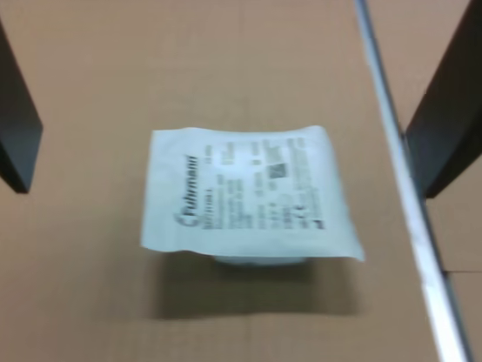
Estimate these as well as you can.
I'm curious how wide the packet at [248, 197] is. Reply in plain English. 0.086m
